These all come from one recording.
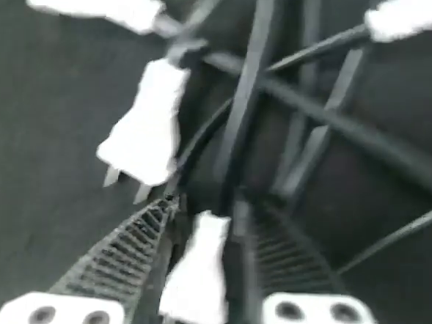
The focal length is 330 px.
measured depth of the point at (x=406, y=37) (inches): 4
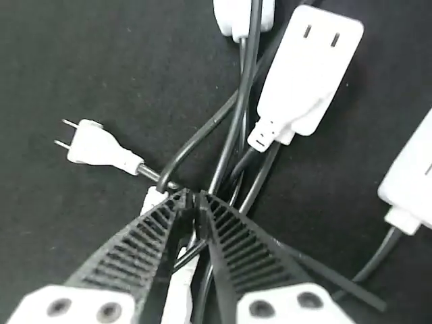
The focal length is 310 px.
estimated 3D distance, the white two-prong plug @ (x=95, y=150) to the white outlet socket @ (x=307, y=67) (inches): 5
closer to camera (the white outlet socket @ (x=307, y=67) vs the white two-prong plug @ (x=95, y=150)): white outlet socket
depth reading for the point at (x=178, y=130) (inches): 6
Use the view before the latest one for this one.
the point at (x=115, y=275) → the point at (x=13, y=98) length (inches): 3
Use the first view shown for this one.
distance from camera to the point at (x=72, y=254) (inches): 5
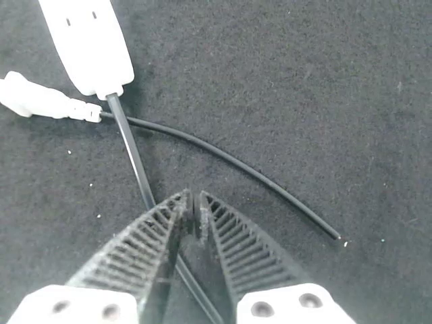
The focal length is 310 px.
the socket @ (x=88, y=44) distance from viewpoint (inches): 5
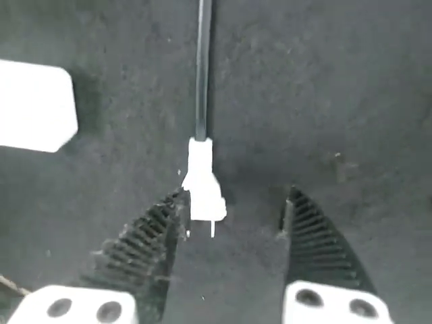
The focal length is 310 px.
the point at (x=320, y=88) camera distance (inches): 5
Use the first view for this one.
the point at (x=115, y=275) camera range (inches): 3
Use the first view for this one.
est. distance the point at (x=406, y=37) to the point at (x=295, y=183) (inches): 2
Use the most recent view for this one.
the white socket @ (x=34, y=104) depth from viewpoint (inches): 5
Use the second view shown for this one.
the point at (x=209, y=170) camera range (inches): 6
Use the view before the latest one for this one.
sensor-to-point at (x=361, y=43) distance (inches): 7
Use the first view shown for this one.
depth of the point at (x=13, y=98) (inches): 5
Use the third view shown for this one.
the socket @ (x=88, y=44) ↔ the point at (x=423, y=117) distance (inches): 7
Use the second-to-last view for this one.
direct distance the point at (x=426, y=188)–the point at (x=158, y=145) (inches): 6
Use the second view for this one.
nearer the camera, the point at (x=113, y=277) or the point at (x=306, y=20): point at (x=113, y=277)
